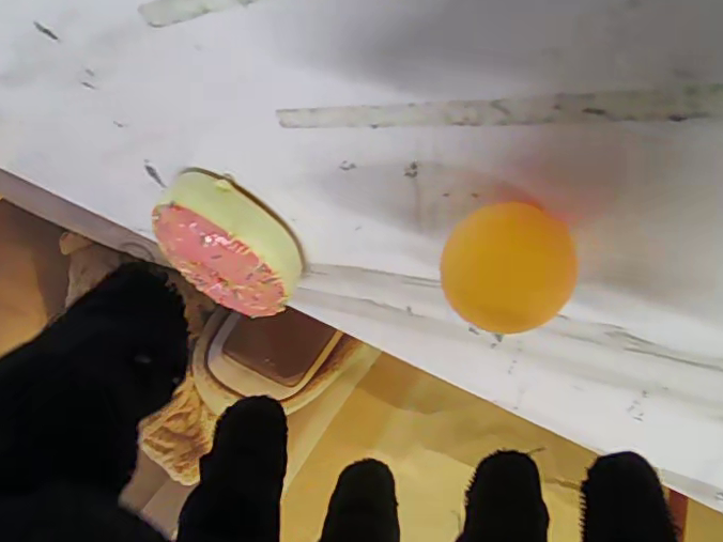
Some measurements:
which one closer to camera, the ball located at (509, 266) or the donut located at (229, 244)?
ball
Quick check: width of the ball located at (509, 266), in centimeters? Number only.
3.8
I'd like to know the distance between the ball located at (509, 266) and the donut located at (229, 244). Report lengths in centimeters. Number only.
14.3
